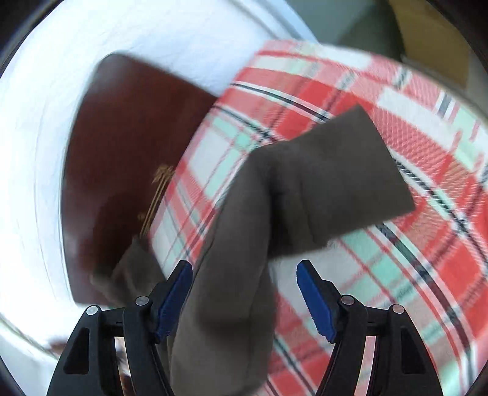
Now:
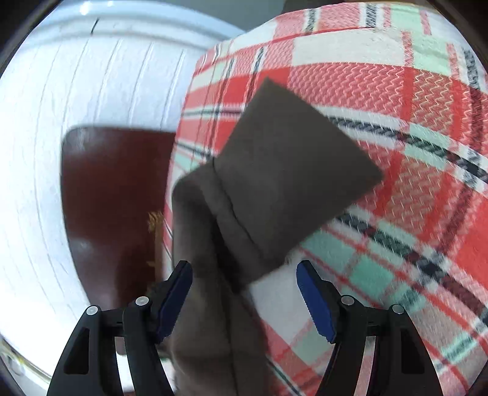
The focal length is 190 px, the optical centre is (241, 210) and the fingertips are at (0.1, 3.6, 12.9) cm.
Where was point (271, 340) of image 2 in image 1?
[282, 312]
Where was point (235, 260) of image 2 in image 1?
[289, 234]
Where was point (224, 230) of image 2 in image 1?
[288, 207]
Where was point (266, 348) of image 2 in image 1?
[274, 319]
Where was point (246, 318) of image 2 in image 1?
[267, 288]
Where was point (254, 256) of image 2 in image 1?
[306, 235]
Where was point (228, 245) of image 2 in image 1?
[287, 221]
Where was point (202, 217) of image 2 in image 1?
[267, 190]
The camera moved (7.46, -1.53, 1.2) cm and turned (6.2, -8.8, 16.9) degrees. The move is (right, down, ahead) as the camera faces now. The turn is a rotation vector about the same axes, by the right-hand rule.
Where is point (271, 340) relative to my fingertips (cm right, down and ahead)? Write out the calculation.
Match in image 1: (282, 312)
Lens distortion: too large to triangulate
Depth by eye ≈ 13.6 cm
Right of the camera ≈ 2.6 cm
Down from the camera ≈ 11.4 cm
Offset = (right, down, depth) - fingertips = (2.6, 11.4, 13.6) - (0.1, 3.6, 12.9) = (2.5, 7.8, 0.7) cm
Would the fingertips close on that exact spot? no
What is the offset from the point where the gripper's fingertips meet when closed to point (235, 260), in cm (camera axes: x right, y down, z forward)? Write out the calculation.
Match in image 1: (289, 234)
Lens distortion: small
Without the rotation = (289, 234) rotated by (-6.2, 8.8, -16.9) degrees = (331, 236)
Parallax in x = 331 - 235 = 96 px
Pixels from centre = 331 - 241 = 90 px
Depth = (focal length × move right - pixels from centre × move ahead) / parallax = (190 × 7.46 - 90 × 1.2) / 96 = (1417.4 - 108) / 96 = 1309.4 / 96 = 13.6 cm
Right of the camera = (x - centre x) × depth / focal length = (235 - 241) × 13.6 / 190 = -0.4 cm
Down from the camera = (y - centre y) × depth / focal length = (260 - 210) × 13.6 / 190 = 3.6 cm
Offset = (right, down, depth) - fingertips = (-0.4, 3.6, 13.6) - (0.1, 3.6, 12.9) = (-0.5, 0.0, 0.7) cm
Would the fingertips close on that exact spot? maybe
